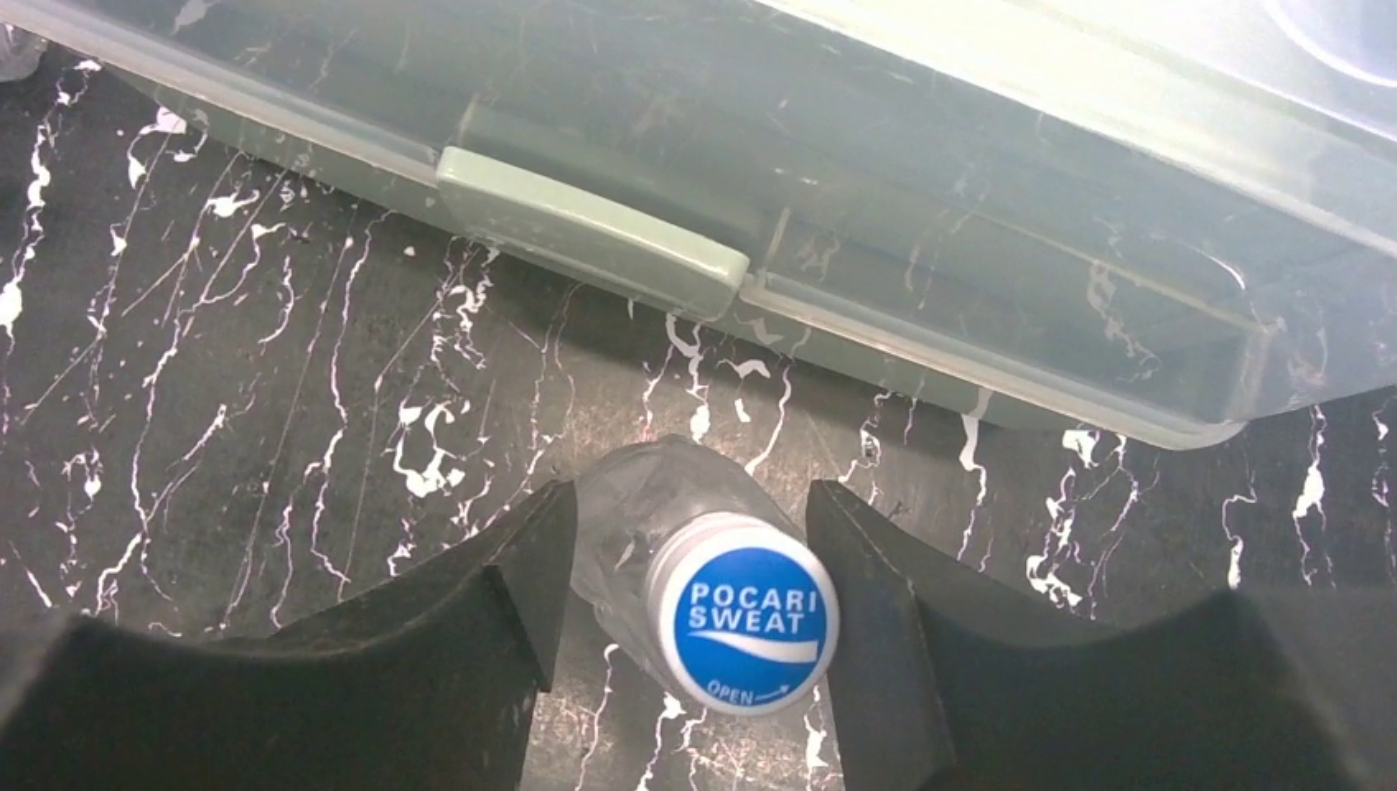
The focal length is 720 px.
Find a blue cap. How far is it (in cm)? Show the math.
Location: (743, 608)
Endpoints: (660, 641), (829, 580)
Span in pixels = √((829 - 660)² + (641 - 580)²) = 180 px
Physical span ≈ 2.8 cm
Depth = focal length · physical span / span in pixels = 720 · 2.8 / 180 = 11.2 cm
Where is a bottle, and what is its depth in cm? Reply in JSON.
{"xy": [700, 577], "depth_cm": 11.0}
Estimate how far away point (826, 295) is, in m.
0.216
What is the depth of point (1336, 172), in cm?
13.5
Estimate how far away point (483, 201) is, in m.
0.195
